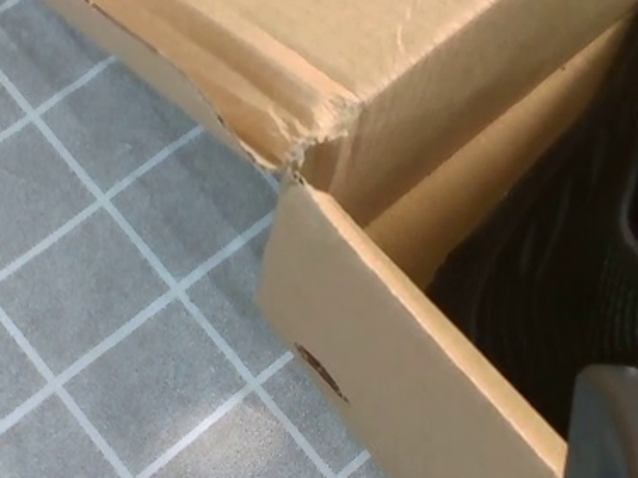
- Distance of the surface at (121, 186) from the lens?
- 13.9 in
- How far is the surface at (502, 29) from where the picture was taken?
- 10.4 in
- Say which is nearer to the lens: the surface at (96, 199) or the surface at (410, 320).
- The surface at (410, 320)
